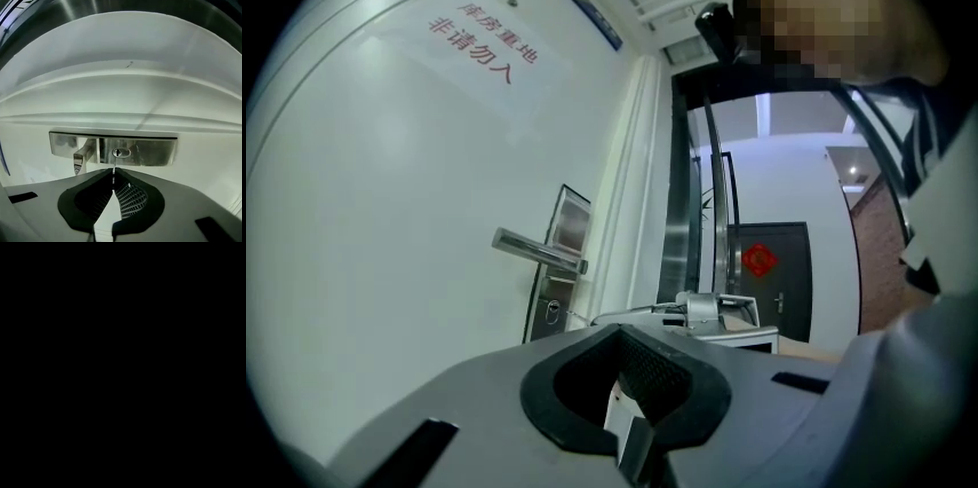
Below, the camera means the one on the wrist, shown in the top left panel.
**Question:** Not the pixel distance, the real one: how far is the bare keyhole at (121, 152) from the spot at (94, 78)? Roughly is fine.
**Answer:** 15 cm

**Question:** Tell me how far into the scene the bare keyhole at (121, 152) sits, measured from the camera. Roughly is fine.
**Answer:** 18 cm

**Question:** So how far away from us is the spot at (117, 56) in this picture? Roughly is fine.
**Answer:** 14 cm

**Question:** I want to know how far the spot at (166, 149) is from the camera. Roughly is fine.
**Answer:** 18 cm

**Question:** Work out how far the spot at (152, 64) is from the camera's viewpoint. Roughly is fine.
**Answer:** 12 cm

